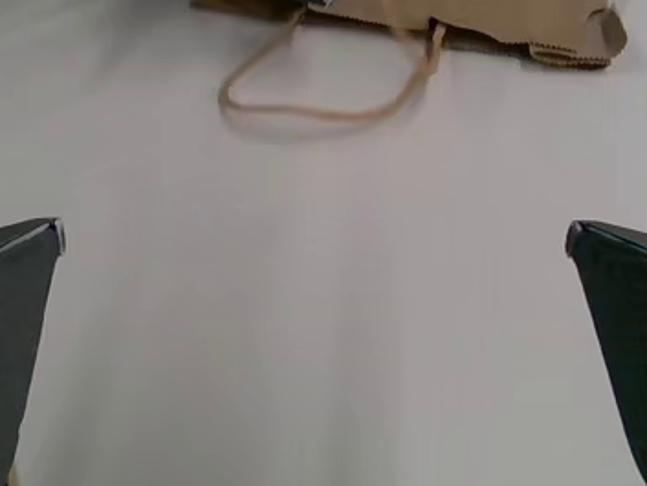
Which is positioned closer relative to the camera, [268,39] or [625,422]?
[625,422]

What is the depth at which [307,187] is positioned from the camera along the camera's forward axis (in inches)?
11.43

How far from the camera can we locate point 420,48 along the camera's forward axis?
329mm

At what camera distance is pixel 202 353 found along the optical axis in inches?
9.76

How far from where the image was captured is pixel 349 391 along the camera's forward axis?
9.44 inches

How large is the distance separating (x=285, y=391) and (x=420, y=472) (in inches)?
1.90

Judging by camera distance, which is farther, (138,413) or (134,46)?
(134,46)

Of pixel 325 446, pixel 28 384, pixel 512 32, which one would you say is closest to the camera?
pixel 28 384

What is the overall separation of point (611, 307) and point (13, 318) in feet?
0.242

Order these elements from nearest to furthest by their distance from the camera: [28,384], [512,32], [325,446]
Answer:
[28,384], [325,446], [512,32]

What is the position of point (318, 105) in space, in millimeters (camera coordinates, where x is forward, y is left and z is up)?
(318, 3, 61)

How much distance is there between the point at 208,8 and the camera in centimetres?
35.6

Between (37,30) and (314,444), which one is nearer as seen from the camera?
(314,444)

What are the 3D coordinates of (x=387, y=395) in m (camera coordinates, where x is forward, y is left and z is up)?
(0.239, -0.020, -0.048)

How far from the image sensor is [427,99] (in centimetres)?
31.9

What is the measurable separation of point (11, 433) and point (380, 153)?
0.770ft

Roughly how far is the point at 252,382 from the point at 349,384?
0.032 metres

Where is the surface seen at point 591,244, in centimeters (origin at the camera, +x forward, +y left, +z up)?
(10.1, -3.6, 0.0)

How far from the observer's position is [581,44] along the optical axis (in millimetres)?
318

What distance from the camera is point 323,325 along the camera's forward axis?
0.832ft

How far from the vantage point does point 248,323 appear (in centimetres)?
25.5

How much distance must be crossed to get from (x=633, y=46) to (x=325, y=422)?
22.8 centimetres

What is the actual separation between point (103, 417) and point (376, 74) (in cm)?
18.6
